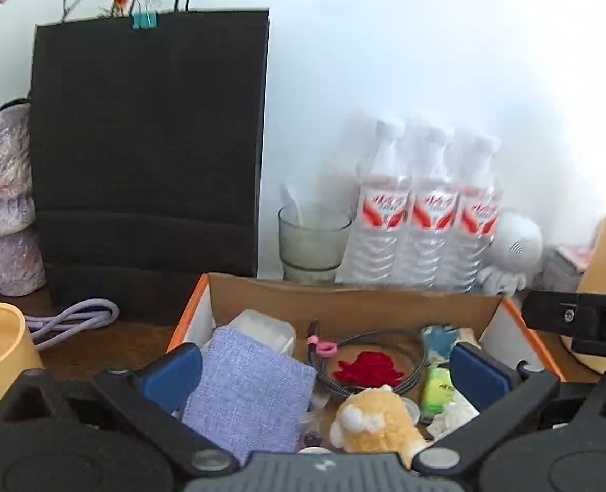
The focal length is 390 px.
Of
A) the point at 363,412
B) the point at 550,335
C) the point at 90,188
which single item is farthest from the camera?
the point at 550,335

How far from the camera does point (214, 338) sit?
317 millimetres

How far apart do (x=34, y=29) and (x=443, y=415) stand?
2.059 ft

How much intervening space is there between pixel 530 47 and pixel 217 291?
0.493m

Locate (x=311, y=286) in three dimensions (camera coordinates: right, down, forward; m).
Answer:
(0.008, 0.041, 0.401)

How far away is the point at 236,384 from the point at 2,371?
20.0 centimetres

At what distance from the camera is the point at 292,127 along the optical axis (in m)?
0.448

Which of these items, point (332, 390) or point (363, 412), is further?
point (332, 390)

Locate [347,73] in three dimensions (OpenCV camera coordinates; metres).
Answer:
(0.050, -0.201, 0.420)

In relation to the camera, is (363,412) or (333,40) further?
(333,40)

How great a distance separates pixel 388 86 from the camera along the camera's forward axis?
1.405 ft

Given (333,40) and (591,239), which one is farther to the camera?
(591,239)

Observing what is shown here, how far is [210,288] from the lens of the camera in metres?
0.389

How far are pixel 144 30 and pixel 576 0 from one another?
54.8 cm

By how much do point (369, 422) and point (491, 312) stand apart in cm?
23.2

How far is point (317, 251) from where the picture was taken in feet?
1.442

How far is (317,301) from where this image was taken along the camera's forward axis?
1.329 feet

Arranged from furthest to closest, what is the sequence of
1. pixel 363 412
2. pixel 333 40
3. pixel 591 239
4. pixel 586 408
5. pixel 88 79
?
1. pixel 591 239
2. pixel 333 40
3. pixel 88 79
4. pixel 363 412
5. pixel 586 408

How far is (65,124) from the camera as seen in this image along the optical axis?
324 millimetres

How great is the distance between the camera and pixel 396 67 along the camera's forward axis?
41.8 centimetres

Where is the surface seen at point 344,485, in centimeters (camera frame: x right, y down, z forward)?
(0.6, 3.8, 5.3)

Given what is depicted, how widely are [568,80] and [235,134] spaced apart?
1.503 ft

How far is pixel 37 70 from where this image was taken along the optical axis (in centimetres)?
29.7
